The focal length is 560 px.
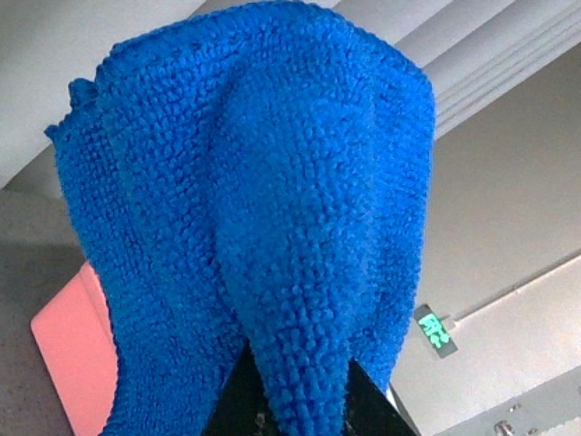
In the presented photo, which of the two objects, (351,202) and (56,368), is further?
(56,368)

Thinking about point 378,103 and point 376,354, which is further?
point 378,103

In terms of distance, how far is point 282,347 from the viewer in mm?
78

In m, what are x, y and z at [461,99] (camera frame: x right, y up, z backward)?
(0.278, 0.193, -0.944)

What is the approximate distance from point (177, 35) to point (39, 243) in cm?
55.2

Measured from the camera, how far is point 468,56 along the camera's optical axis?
2.805 feet

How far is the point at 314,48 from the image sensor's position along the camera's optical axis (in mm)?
109

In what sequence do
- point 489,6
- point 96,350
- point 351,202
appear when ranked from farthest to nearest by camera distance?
1. point 489,6
2. point 96,350
3. point 351,202

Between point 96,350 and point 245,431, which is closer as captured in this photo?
point 245,431

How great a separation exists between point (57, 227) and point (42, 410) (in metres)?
0.245

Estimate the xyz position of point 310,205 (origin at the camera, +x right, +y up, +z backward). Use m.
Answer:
(0.003, 0.002, -0.088)

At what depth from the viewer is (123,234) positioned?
0.117 m

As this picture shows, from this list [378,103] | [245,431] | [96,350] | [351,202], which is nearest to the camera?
[245,431]

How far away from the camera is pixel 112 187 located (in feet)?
0.383

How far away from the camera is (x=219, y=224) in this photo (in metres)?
0.098

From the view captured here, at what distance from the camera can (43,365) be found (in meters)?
0.491

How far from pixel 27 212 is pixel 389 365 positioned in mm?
592

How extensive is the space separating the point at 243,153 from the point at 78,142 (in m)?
0.044

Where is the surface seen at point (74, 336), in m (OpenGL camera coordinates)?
(-0.191, -0.105, -0.470)

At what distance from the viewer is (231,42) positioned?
10.9 centimetres

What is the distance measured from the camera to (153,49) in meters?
0.105
